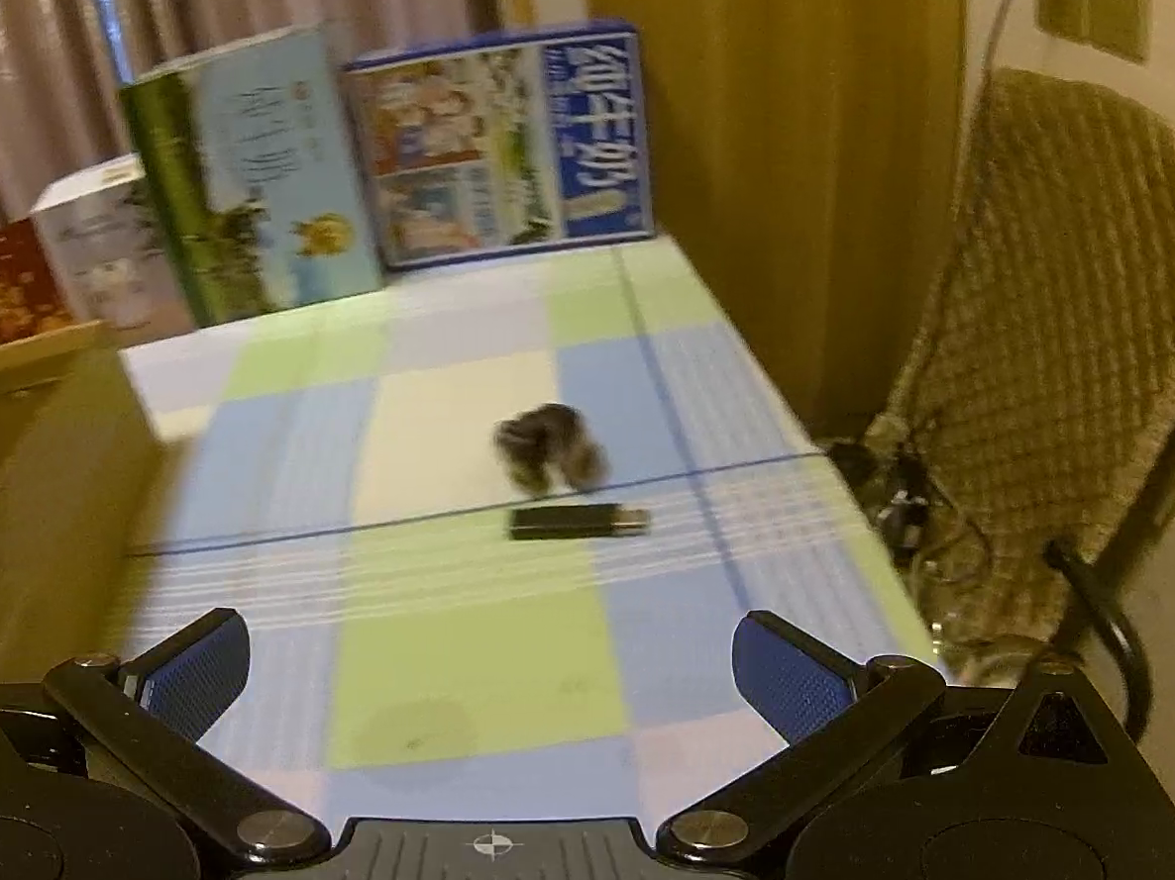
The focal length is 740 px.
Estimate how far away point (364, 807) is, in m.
0.317
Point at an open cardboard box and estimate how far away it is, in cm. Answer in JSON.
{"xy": [28, 487], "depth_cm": 36.8}
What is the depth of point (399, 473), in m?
0.513
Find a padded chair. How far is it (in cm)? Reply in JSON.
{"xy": [1088, 329], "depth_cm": 56.5}
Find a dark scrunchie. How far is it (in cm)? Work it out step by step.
Location: (551, 444)
Endpoints: (507, 473), (592, 436)
Span in the image = √((592 − 507)² + (473 − 436)²) = 93 px
Actual span ≈ 5.7 cm
Depth = focal length × actual span ÷ span in the image = 740 × 5.7 ÷ 93 = 45.4 cm
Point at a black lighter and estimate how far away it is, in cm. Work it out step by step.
Location: (578, 522)
Endpoints: (508, 523), (650, 518)
Span in the image = √((650 − 508)² + (523 − 518)²) = 142 px
Actual span ≈ 8.6 cm
Depth = focal length × actual span ÷ span in the image = 740 × 8.6 ÷ 142 = 44.8 cm
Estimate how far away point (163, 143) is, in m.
0.611
